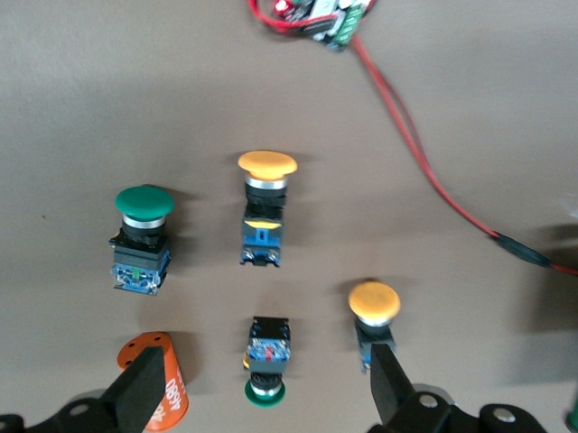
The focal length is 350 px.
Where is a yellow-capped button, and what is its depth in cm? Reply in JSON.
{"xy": [267, 166], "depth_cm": 22.7}
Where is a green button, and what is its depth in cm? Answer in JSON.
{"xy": [143, 203], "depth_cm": 24.1}
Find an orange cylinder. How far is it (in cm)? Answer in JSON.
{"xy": [172, 410], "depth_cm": 31.2}
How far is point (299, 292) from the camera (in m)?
0.307
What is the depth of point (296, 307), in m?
0.314
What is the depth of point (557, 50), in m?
0.227
